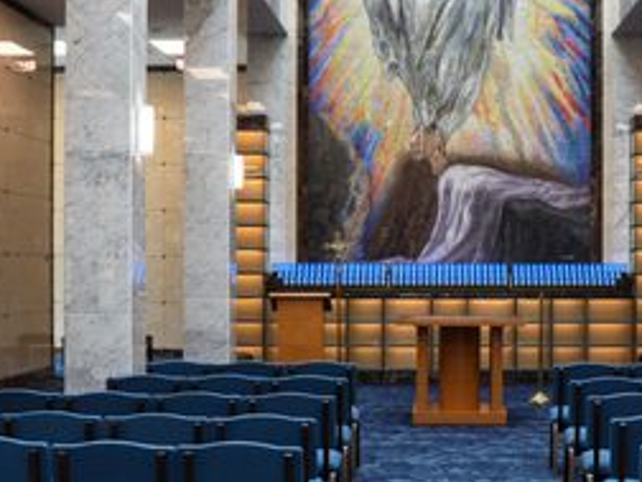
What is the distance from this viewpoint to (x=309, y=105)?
72.6 ft

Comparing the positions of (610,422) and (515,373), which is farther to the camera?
(515,373)

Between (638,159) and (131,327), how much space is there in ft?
38.1

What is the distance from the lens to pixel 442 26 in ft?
71.6

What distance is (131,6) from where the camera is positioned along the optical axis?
11.6 m

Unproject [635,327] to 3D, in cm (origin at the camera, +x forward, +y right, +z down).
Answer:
(2099, 466, 129)

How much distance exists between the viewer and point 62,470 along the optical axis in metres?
6.91

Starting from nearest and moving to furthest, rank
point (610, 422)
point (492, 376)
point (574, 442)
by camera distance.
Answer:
point (610, 422) < point (574, 442) < point (492, 376)

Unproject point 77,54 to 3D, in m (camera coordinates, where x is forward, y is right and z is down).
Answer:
(11.68, -1.94, -1.49)

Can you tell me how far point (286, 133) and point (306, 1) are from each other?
208 cm

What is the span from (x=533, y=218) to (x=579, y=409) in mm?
11556

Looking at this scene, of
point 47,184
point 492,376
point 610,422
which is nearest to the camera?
point 610,422

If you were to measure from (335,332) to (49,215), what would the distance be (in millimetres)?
5250

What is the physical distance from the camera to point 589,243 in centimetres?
2162

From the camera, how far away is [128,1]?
11.6 meters

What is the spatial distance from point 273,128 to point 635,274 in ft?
19.3

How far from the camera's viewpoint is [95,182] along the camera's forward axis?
11.6m

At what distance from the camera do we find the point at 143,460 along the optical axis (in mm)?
6891

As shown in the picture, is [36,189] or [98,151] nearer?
[98,151]

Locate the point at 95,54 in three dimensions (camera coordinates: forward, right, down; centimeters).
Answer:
(1166, -179, -149)

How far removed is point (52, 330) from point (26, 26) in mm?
4792

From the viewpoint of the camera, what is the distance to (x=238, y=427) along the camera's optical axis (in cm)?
795

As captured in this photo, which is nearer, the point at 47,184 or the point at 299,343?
the point at 299,343
